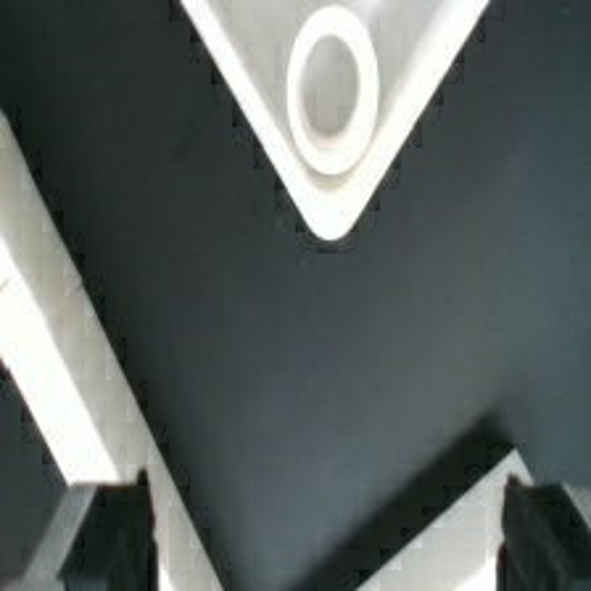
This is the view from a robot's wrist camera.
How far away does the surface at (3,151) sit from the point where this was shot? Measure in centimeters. 17.2
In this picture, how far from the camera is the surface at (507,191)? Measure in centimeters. 18.4
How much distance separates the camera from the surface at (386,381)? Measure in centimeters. 19.9
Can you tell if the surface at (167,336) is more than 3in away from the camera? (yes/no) yes
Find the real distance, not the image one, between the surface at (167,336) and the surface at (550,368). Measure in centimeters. 18.1
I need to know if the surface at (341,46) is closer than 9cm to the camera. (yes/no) no
